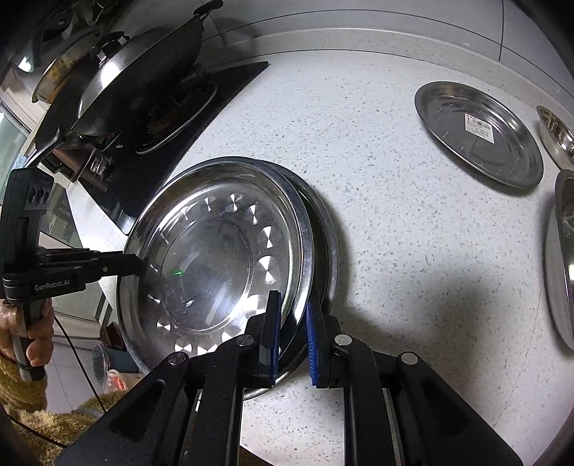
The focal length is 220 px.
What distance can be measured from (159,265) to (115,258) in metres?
0.043

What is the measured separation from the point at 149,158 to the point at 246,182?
0.768ft

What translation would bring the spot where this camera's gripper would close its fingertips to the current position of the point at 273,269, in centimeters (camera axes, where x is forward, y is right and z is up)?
(1.2, -1.0, 1.9)

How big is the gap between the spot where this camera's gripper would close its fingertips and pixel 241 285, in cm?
3.8

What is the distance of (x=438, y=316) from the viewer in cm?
10.8

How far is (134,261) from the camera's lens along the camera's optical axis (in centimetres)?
16.5

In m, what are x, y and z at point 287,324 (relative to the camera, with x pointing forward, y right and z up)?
(0.110, 0.000, -0.043)

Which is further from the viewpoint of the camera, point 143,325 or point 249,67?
point 249,67

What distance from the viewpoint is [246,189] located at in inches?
6.56

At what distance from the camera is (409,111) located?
0.556ft

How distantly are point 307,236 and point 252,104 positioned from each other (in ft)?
0.696

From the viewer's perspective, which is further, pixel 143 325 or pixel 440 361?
pixel 143 325

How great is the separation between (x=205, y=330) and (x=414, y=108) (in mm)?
277

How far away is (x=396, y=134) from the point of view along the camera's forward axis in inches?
6.38

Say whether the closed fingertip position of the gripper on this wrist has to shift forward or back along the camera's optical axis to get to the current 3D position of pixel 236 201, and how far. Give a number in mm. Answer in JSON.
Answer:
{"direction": "forward", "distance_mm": 40}

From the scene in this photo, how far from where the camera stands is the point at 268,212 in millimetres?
155

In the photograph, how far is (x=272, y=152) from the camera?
0.192 metres

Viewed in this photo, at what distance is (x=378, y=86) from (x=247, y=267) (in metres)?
0.244

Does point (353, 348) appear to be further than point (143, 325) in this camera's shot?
No

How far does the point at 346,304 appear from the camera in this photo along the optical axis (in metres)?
0.129

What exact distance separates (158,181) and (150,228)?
92mm

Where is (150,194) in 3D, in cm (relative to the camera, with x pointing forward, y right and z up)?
(23.7, -17.2, 6.0)

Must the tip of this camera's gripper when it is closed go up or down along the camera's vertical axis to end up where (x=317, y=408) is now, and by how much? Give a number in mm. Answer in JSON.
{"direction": "down", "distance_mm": 66}

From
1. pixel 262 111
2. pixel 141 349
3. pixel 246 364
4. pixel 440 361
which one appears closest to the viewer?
pixel 246 364

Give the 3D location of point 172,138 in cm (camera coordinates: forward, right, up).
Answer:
(27.6, -17.5, 15.8)

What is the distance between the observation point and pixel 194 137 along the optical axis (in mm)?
257

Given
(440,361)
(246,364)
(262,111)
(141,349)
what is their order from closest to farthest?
(246,364) → (440,361) → (141,349) → (262,111)
